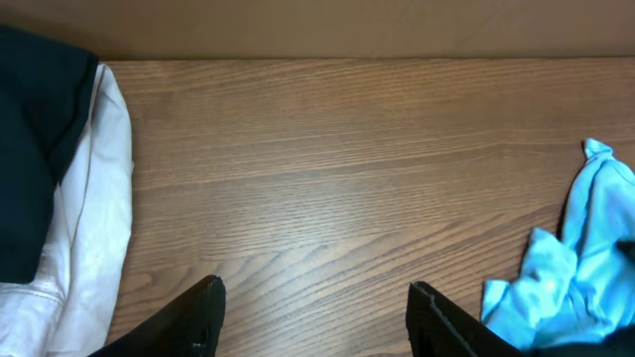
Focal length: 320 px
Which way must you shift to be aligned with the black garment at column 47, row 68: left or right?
left
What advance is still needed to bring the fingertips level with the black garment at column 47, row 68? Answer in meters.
roughly 0.174 meters
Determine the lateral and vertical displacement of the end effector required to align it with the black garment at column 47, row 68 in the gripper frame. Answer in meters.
left: 0.198 meters, then up: 0.042 meters
